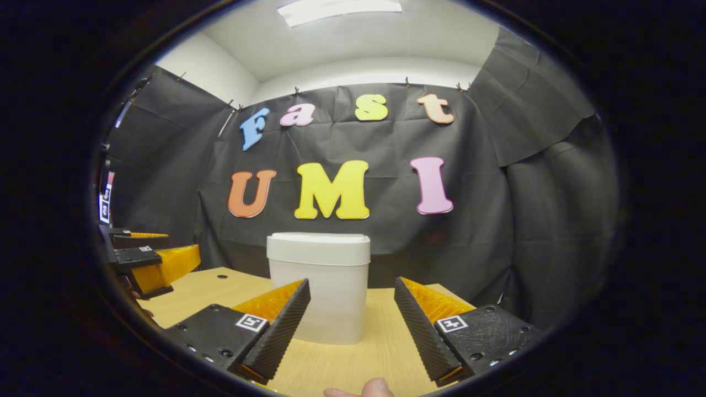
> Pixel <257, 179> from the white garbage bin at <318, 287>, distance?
85.3 cm
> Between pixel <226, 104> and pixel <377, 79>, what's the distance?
125.6 cm
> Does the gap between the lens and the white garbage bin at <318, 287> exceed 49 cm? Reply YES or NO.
NO
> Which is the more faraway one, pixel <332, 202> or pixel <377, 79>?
Pixel <377, 79>
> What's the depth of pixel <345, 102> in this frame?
93.9 cm
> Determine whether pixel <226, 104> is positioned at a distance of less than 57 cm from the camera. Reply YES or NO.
NO
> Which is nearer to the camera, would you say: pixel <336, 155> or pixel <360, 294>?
Pixel <360, 294>
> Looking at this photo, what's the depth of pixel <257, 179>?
89.1 cm
